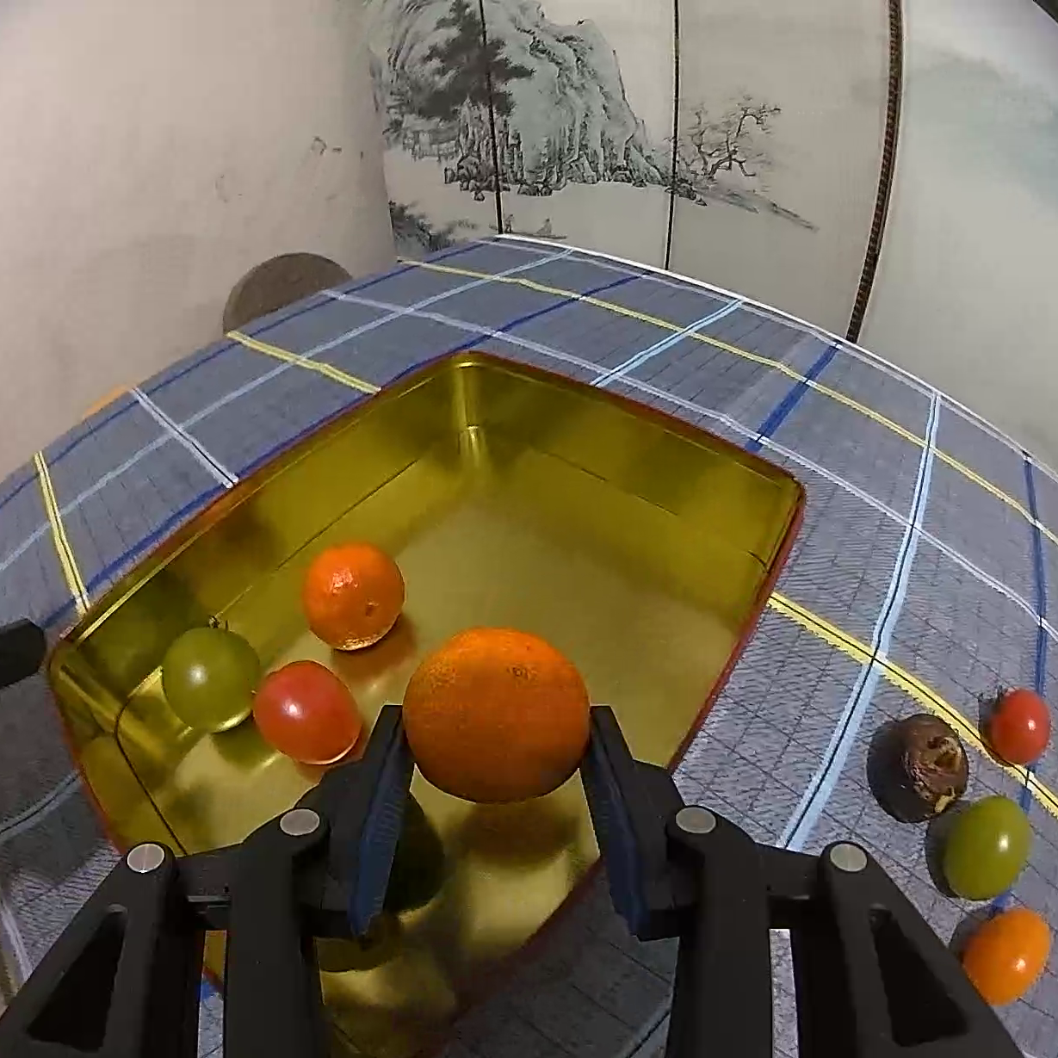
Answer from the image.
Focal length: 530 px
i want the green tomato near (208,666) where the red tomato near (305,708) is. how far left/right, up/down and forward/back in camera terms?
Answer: Right 3.7 cm, then down 1.1 cm, then back 0.5 cm
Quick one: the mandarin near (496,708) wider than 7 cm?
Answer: No
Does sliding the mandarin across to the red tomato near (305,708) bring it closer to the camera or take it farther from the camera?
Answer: Farther
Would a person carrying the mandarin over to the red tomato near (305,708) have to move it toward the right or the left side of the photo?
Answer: Left
